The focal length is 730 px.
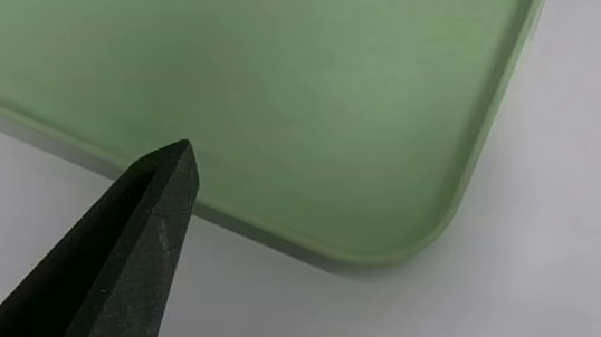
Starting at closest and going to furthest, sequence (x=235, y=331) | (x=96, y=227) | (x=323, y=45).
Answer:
(x=96, y=227) → (x=235, y=331) → (x=323, y=45)

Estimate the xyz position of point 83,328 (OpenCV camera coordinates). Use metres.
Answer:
(-0.024, 0.018, 0.084)

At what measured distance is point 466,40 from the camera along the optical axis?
27.4 centimetres

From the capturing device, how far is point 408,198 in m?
0.258

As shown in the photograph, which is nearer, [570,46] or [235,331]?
[235,331]

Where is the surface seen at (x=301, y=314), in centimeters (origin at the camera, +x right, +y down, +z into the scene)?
(0.1, 5.0, 24.9)

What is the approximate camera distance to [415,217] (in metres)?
0.256

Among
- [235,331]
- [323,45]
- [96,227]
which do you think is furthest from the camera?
[323,45]

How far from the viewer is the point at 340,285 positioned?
0.252 metres

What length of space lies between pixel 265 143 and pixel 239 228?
1.24 inches

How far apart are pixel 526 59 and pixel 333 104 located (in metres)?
0.078

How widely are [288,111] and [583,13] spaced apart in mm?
124

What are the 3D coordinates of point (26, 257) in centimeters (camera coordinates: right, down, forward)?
(-9.0, 3.0, 25.7)

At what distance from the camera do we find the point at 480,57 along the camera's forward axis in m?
0.272

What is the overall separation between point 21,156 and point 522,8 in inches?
7.54

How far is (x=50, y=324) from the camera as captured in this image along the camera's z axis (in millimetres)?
88

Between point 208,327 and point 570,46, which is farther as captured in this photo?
point 570,46

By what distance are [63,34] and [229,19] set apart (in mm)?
59

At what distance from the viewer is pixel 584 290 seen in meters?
0.249

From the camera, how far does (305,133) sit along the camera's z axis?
265 millimetres

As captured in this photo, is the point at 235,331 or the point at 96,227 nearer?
the point at 96,227

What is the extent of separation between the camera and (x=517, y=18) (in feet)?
0.908

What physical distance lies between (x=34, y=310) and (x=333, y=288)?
0.560 ft
